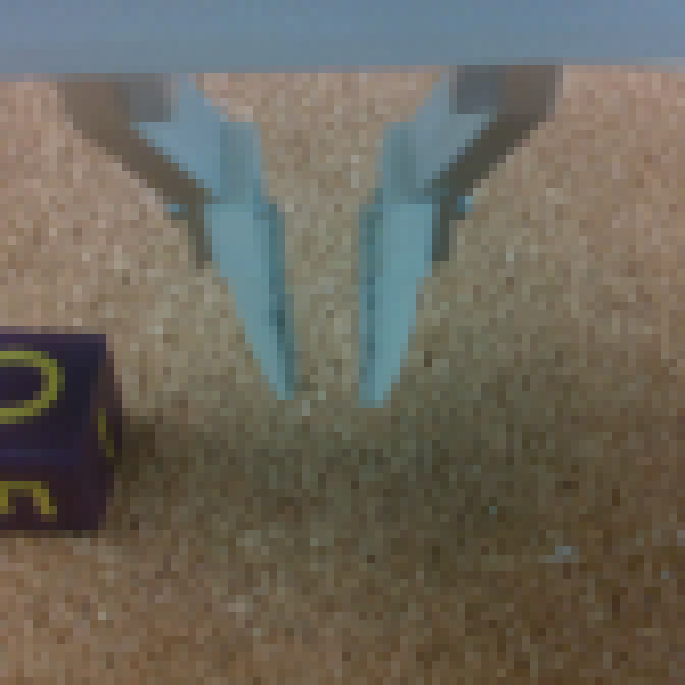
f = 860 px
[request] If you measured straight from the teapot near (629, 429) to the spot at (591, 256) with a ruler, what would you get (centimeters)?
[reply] no teapot in view
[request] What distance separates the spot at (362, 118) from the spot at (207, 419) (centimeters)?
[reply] 13.4
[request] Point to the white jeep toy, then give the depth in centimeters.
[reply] not in view
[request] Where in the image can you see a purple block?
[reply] (44, 436)
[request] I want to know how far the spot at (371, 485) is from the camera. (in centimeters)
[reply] 21.3
